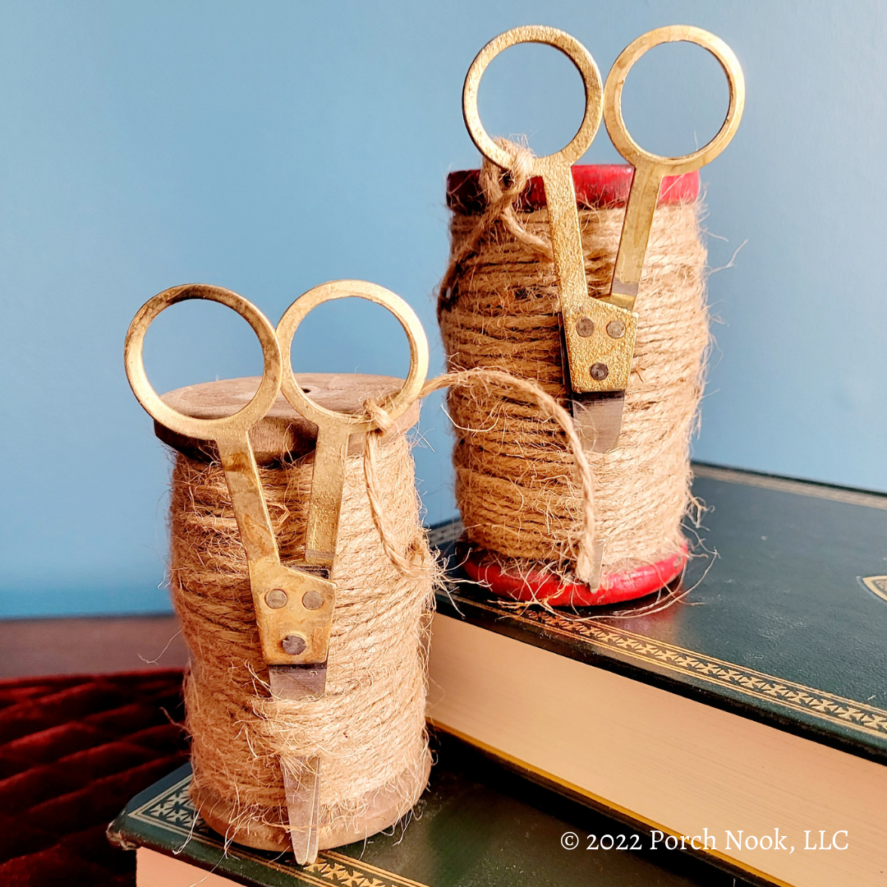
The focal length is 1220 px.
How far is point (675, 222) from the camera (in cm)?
36.9
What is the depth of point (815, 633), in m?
0.373
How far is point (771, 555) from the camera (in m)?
0.434
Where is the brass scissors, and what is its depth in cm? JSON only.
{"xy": [310, 577], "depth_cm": 31.6}
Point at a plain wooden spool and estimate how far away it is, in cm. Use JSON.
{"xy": [278, 451], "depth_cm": 31.5}
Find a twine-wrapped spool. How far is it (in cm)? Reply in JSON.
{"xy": [361, 627], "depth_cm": 33.5}
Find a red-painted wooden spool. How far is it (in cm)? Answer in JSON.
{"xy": [479, 561], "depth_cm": 40.9}
